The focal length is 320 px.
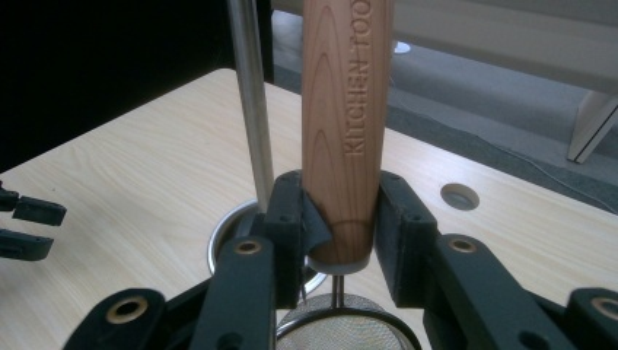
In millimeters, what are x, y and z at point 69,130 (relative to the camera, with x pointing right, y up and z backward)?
(-834, 154, -1096)

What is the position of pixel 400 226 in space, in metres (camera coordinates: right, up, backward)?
(0.022, -0.013, -0.077)

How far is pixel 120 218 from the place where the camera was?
1.287 feet

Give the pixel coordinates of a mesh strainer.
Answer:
(343, 331)

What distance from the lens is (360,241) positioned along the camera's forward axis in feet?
0.311

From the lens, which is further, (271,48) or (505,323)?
(271,48)

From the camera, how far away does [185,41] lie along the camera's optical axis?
1373 mm

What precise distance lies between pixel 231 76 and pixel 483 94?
1938mm

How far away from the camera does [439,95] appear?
6.632 ft

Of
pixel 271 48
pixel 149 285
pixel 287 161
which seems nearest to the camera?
pixel 149 285

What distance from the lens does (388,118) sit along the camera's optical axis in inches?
72.34

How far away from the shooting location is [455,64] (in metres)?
2.325

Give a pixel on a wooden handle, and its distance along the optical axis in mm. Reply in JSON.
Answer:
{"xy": [343, 124], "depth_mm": 85}

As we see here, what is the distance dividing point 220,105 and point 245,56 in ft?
1.244

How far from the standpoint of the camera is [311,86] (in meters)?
0.086

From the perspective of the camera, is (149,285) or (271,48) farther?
(271,48)

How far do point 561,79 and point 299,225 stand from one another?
179.9cm

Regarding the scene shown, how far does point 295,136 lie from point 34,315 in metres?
0.377

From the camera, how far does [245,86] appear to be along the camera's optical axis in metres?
0.226
